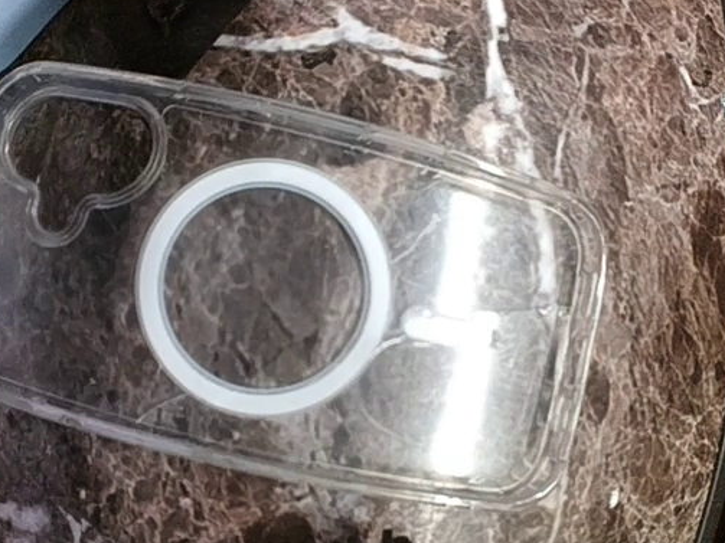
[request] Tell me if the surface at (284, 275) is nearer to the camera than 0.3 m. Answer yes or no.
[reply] Yes.
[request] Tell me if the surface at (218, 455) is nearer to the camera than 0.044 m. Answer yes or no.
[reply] No.
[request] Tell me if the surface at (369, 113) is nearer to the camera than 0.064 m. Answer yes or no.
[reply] No.
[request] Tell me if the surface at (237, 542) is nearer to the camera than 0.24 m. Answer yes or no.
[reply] Yes.
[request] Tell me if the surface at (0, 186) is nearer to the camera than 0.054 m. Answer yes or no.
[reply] No.
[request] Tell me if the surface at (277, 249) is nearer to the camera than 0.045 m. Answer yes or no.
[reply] No.
